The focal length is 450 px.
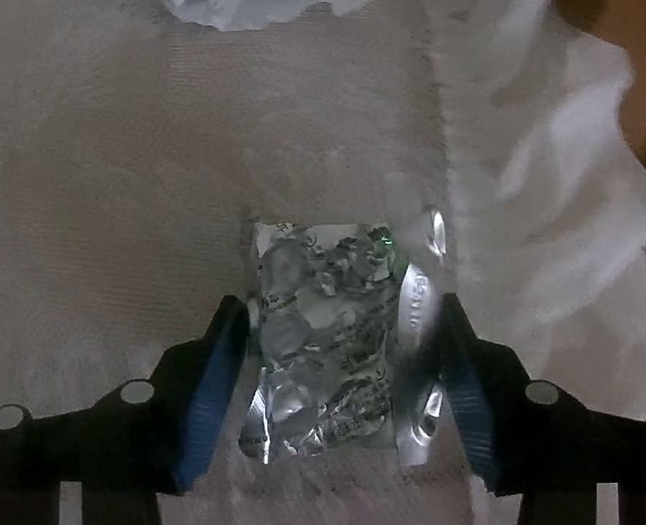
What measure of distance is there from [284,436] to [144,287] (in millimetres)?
89

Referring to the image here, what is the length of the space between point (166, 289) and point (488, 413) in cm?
12.6

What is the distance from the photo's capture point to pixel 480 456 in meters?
0.080

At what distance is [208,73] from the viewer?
0.594 feet

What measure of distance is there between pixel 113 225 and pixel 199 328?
5.6 cm

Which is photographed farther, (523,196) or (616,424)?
(523,196)

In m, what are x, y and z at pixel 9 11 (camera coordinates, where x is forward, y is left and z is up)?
(0.200, 0.199, 0.146)

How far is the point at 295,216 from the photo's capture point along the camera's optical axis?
0.545 feet

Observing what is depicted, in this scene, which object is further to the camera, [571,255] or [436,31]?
[436,31]

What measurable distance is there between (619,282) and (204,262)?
0.527 ft

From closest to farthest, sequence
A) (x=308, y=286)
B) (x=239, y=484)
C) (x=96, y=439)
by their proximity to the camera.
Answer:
1. (x=96, y=439)
2. (x=308, y=286)
3. (x=239, y=484)

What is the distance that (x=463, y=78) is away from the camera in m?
0.167

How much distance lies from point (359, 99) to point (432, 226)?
61 millimetres

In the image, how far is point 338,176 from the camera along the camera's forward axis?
0.168 meters

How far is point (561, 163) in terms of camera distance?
0.155 m

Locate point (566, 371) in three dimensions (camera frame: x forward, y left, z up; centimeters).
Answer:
(14.1, -8.5, -4.1)

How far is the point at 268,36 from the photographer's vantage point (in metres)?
0.183

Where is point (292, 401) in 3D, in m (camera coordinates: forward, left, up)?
(0.106, 0.008, -0.034)

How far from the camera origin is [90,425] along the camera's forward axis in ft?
0.232

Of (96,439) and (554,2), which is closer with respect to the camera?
(96,439)

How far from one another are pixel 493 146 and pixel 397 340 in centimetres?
9.3

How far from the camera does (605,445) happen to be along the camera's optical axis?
6.6 cm

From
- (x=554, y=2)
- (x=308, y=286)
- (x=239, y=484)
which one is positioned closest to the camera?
(x=308, y=286)
